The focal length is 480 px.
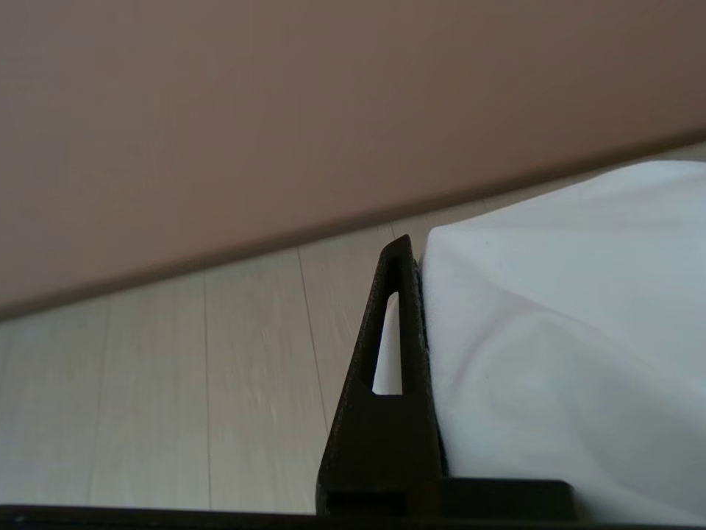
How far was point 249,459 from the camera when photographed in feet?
2.457

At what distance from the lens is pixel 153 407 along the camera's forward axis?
0.822m

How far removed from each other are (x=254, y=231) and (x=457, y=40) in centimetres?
47.7

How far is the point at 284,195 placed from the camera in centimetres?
84.7

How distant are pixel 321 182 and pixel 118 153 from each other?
31.2 cm

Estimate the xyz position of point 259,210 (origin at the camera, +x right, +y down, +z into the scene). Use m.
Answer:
(-0.163, -0.096, 0.862)

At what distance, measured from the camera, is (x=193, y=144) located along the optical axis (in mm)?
731

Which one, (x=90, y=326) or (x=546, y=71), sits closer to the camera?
(x=546, y=71)

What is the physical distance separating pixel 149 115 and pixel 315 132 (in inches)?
9.25

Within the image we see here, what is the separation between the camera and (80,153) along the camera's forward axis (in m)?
0.707

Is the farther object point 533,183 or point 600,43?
point 533,183

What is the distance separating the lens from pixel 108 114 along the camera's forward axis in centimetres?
66.6

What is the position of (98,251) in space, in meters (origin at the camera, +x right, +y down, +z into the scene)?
(-0.450, -0.023, 0.875)

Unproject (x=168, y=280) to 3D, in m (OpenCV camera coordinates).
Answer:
(-0.356, 0.030, 0.949)

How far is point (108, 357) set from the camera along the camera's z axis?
2.917ft

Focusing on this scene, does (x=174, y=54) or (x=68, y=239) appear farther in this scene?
(x=68, y=239)

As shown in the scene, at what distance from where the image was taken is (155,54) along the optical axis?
613mm

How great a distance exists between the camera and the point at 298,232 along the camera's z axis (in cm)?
92.4

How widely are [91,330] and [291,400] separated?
0.427m

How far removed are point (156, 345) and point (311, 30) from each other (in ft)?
1.968

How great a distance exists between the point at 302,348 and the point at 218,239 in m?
0.260
